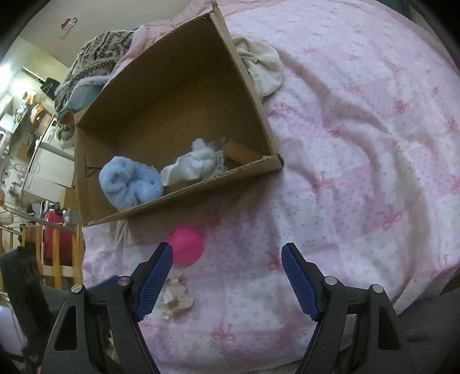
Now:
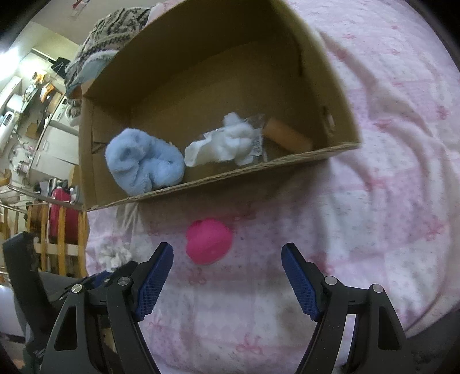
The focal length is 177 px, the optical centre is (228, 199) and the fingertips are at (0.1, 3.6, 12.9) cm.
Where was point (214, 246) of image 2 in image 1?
[189, 251]
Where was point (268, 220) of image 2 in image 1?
[231, 224]
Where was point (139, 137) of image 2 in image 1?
[125, 163]
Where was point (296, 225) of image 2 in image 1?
[253, 227]
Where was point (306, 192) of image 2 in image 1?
[260, 199]
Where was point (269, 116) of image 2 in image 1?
[229, 138]
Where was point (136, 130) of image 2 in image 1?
[123, 157]
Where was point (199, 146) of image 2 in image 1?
[170, 169]
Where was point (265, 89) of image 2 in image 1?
[226, 115]
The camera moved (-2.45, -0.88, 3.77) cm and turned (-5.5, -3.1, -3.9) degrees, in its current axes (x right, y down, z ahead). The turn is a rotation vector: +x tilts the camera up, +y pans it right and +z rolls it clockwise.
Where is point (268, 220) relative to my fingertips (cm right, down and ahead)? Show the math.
In image 1: (231, 224)
Lens distortion: small
With the camera's turn undone = (231, 224) rotated by (5.5, 3.1, 3.9) degrees = (239, 207)
Parallax in x = 239 − 268 = -29 px
Pixels from centre = 239 − 228 = 11 px
Depth = (focal length × move right − pixels from centre × move ahead) ÷ parallax = (177 × (-2.45) − 11 × 3.77) ÷ (-29) = (-433.65 − 41.47) ÷ (-29) = -475.12 ÷ (-29) = 16.4 cm
Right of the camera = (x − centre x) × depth ÷ focal length = (268 − 228) × 16.4 ÷ 177 = 3.7 cm
Down from the camera = (y − centre y) × depth ÷ focal length = (220 − 199) × 16.4 ÷ 177 = 1.9 cm
From the fingertips = (right, down, depth) − fingertips = (3.7, 1.9, 16.4) − (0.1, 3.6, 12.9) = (3.6, -1.7, 3.5) cm
Between the fingers? no
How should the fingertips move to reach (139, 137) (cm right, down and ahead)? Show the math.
In image 1: (125, 163)
Lens distortion: too large to triangulate
Depth by eye ≈ 16.0 cm
Right of the camera ≈ -9.3 cm
Down from the camera ≈ -6.4 cm
From the fingertips = (right, down, depth) − fingertips = (-9.3, -6.4, 16.0) − (0.1, 3.6, 12.9) = (-9.4, -10.0, 3.1) cm
Between the fingers? no
